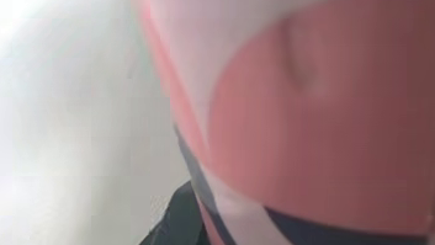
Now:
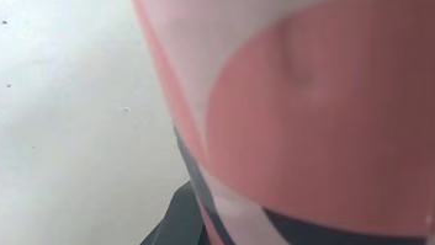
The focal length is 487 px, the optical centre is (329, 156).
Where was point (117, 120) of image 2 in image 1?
hidden
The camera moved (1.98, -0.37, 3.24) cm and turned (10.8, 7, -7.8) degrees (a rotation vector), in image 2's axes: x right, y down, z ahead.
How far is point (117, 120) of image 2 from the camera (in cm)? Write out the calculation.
Same point in image 1: hidden, so can't triangulate
Estimated depth ≈ 13.2 cm
